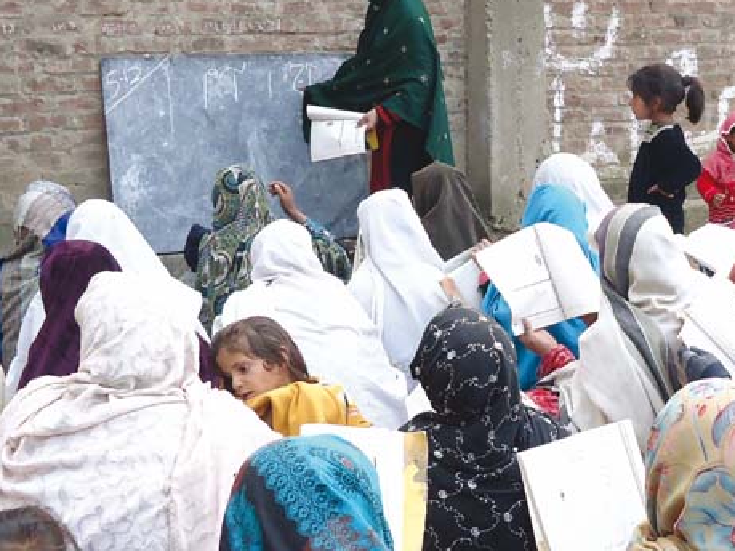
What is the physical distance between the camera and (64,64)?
22.6ft

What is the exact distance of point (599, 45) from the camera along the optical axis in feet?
28.4

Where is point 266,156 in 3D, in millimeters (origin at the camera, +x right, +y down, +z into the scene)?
(-654, -774, 7477)

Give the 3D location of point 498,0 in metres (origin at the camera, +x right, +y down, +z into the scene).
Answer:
(0.92, -1.91, 7.98)

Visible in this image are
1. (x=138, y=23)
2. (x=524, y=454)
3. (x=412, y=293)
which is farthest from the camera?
(x=138, y=23)

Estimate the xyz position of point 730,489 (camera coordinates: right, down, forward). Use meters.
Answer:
(0.58, 0.34, 1.81)

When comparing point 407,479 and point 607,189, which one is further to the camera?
point 607,189

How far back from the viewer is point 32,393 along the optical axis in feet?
9.46

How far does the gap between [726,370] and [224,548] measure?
1915mm

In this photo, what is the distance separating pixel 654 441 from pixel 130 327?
1.37m

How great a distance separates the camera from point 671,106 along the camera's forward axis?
6119mm

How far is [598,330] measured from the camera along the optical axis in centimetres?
327

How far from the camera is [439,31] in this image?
8058mm

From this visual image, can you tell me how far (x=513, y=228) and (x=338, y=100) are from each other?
1.77 meters

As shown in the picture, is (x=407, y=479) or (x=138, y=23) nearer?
(x=407, y=479)

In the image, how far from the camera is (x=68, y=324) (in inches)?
155

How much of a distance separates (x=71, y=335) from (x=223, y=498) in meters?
1.45

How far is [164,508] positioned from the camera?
2.60 metres

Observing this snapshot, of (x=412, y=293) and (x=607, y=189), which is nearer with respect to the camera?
(x=412, y=293)

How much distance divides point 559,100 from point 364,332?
4.79 meters

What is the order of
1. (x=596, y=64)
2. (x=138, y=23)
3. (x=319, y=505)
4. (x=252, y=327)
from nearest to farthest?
1. (x=319, y=505)
2. (x=252, y=327)
3. (x=138, y=23)
4. (x=596, y=64)

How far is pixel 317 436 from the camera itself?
183cm

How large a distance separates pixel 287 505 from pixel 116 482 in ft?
3.43
